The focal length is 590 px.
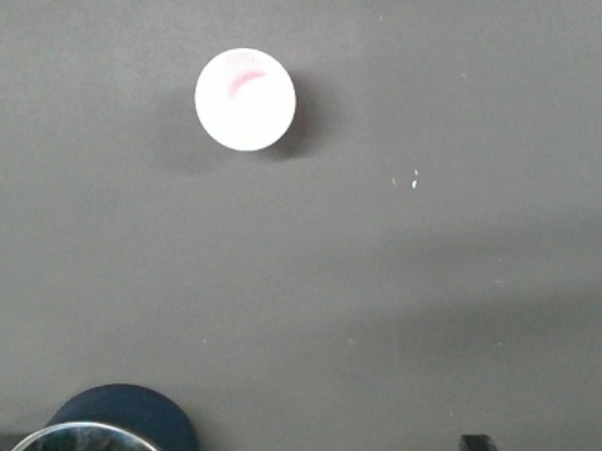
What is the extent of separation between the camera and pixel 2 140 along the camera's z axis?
0.545m

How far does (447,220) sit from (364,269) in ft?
0.298

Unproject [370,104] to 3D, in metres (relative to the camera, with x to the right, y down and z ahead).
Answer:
(0.063, -0.108, 0.526)

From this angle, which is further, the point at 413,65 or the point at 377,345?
the point at 377,345

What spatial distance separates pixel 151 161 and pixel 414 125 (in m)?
0.242

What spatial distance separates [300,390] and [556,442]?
0.895 feet

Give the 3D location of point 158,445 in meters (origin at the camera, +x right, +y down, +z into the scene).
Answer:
(-0.130, 0.203, 0.531)

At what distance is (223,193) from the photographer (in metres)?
0.547

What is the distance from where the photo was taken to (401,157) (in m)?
0.534

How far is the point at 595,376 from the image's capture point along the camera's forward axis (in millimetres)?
567

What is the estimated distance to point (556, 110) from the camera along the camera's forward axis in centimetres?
51.9

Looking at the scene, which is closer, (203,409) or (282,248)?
(282,248)

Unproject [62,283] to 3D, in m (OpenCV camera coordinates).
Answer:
(-0.230, 0.056, 0.570)

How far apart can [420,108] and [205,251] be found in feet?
0.784

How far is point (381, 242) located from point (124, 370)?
28.7cm

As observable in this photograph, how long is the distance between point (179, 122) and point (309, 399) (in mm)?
297

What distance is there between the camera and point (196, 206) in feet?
1.806

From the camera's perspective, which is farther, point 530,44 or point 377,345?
point 377,345

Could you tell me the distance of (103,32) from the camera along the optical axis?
52.4cm

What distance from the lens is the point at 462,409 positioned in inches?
22.79

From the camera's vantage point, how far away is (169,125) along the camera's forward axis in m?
0.537
